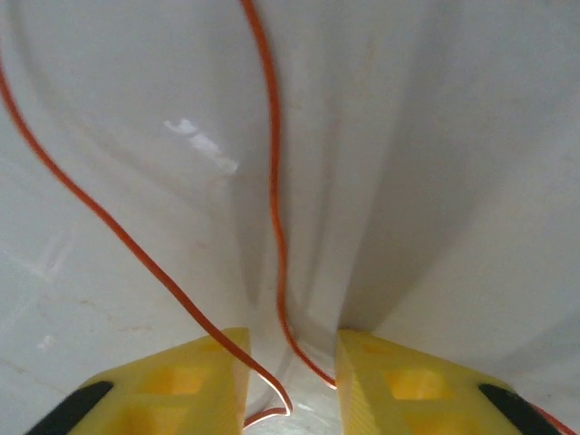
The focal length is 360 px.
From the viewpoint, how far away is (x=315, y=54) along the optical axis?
0.06 metres

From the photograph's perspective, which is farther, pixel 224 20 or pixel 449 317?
pixel 449 317

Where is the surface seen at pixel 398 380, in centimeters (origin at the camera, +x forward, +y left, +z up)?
(7.2, -2.2, -3.3)

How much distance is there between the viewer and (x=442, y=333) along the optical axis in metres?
0.09

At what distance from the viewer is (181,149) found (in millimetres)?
74

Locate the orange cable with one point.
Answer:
(272, 181)

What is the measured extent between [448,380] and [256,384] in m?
0.06

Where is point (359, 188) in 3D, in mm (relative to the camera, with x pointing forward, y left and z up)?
(71, -14, 6)

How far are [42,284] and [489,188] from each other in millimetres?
116

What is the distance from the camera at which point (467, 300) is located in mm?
79

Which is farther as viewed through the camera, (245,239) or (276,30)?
(245,239)

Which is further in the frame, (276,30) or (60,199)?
(60,199)

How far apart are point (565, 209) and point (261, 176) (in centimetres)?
5.8

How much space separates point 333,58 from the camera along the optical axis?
2.41 inches

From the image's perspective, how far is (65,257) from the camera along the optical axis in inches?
3.72

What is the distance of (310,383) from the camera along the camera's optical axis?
0.10m

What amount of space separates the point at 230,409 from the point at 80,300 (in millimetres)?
59

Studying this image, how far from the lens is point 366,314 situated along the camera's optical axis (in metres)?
0.09
